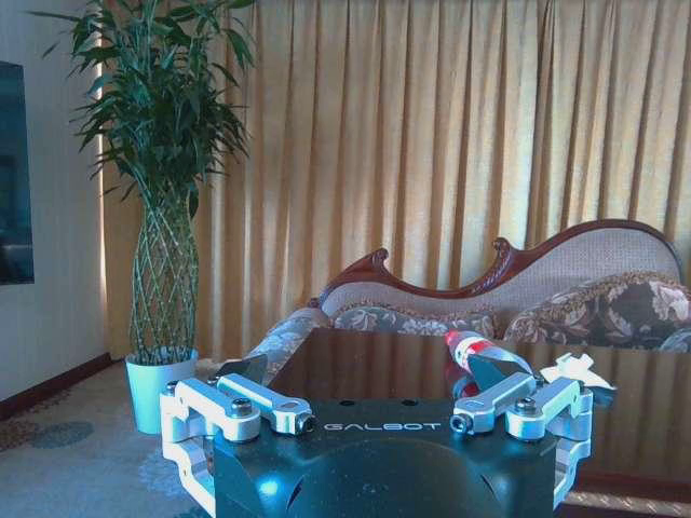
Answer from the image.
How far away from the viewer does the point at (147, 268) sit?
6.5 feet
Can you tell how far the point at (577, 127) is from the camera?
8.0 feet
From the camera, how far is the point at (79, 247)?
8.3 feet
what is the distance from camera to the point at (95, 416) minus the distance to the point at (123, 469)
1.4 feet
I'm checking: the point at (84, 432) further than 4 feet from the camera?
yes
